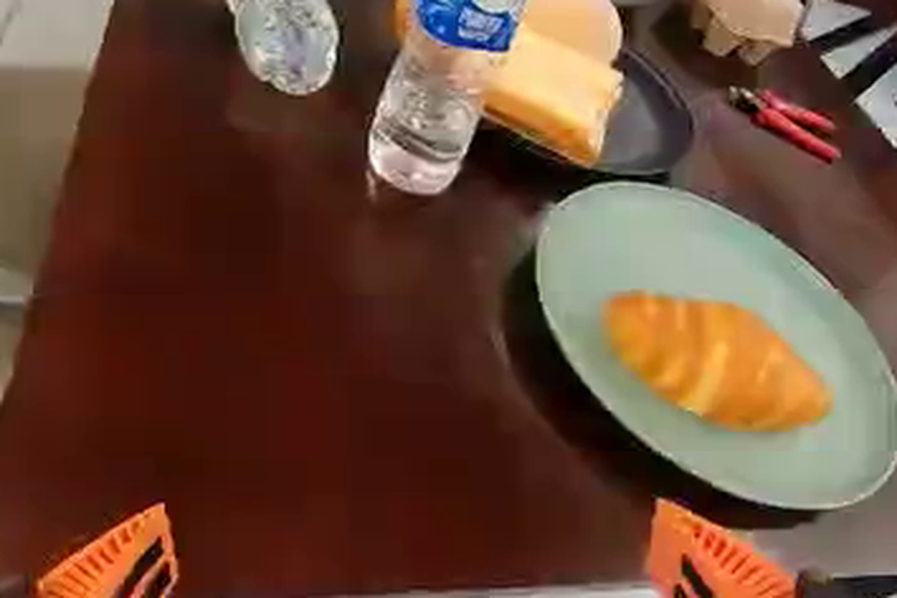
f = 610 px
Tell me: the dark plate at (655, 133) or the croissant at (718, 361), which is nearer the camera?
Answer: The nearer one is the croissant.
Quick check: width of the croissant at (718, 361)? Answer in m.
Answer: Close to 0.069 meters.
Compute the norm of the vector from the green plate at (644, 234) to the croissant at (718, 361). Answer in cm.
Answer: About 13.2 centimeters apart.
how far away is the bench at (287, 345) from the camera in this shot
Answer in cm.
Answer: Its depth is about 30.3 centimeters.
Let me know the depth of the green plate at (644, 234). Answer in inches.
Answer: 16.8 inches or so.
